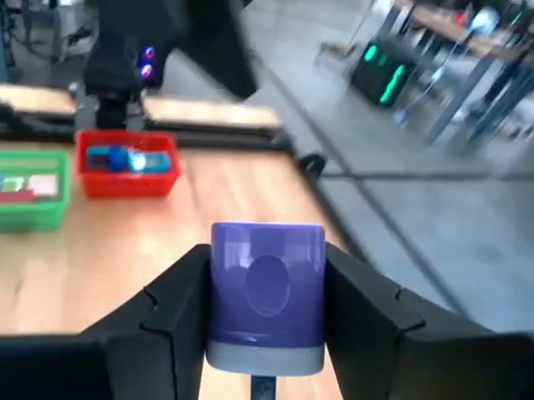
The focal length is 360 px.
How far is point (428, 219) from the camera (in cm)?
231.3
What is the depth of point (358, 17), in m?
4.971
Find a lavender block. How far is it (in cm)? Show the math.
Location: (266, 286)
Opposite edges: (264, 374), (268, 223)
Size in pixels = √((268 - 264)² + (374 - 223)²) = 151 px
Real size ≈ 3.5 cm
Distance = focal length · real size / size in pixels = 360 · 3.5 / 151 = 8.3 cm
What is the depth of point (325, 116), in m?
3.052
